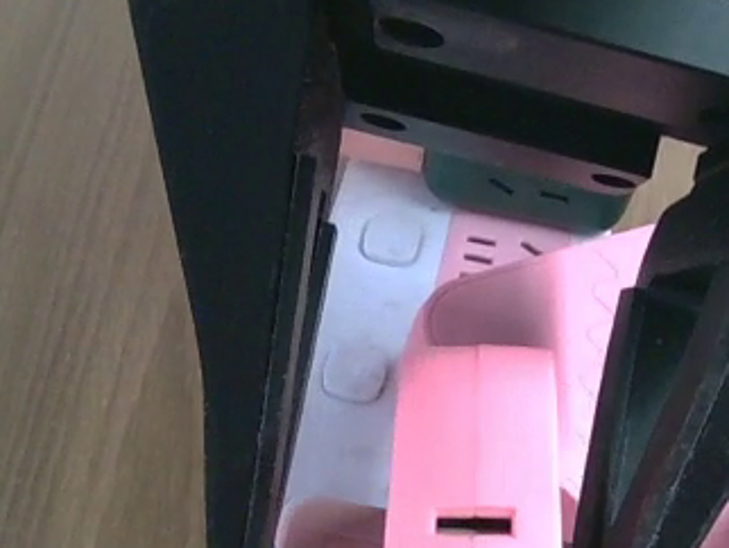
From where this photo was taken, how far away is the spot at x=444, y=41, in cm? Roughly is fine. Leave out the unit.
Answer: 10
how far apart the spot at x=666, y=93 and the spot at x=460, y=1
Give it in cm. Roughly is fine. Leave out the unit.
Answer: 3
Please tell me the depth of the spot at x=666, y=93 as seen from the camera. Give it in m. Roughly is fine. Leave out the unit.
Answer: 0.10
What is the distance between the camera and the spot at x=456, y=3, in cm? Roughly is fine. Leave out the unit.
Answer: 9
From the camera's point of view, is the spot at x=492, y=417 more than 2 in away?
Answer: yes
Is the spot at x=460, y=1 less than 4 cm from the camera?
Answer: no
